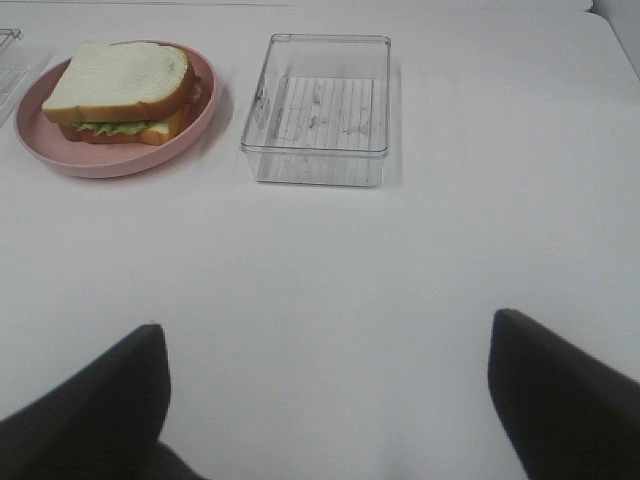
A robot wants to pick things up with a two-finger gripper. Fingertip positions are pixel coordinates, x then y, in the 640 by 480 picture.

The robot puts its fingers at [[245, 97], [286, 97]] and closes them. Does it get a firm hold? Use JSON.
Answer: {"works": true}

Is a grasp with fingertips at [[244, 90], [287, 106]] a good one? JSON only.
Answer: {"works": true}

